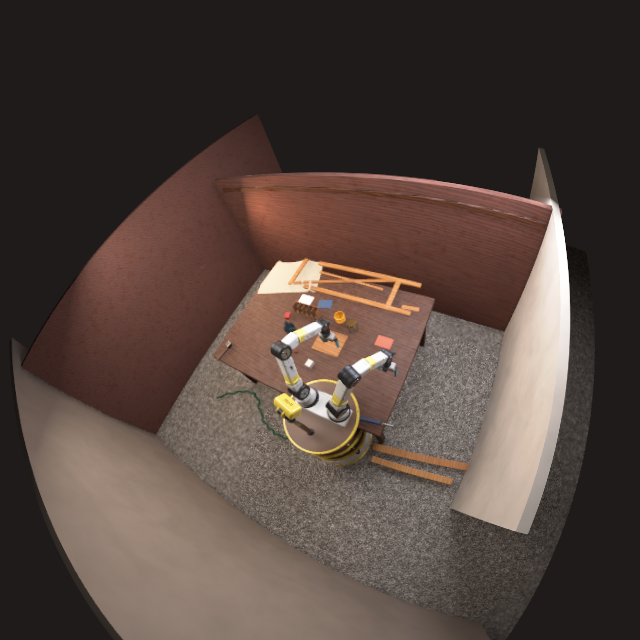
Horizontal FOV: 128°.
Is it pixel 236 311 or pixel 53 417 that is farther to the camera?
pixel 236 311

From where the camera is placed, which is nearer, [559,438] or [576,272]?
[559,438]

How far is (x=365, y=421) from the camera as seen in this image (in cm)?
200.1

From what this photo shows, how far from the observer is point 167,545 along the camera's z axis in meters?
1.17

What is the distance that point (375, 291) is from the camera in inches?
104.40

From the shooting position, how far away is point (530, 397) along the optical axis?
1.25m

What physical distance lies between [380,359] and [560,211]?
5.619ft

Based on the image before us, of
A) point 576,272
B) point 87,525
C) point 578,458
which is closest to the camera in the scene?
point 87,525

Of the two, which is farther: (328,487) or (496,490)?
(328,487)

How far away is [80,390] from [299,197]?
3137 millimetres

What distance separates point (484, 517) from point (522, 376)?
938 mm

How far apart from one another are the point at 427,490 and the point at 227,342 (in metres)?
2.40

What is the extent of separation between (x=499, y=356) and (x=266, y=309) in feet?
8.41

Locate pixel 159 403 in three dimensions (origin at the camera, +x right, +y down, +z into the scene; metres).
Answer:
(-2.124, 1.105, 3.283)

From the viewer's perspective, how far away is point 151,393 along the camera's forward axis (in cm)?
314.4

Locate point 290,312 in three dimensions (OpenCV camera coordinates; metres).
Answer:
(-0.288, -0.073, 2.790)

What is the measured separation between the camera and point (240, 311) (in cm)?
409.6

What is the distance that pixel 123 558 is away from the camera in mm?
806

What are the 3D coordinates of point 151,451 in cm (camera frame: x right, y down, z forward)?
(-190.0, 148.3, 261.7)

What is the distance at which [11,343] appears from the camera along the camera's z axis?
1.81 meters

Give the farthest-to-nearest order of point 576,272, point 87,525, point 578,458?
point 576,272 → point 578,458 → point 87,525

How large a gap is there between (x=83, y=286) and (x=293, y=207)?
2346 mm

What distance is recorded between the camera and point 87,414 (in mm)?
2167
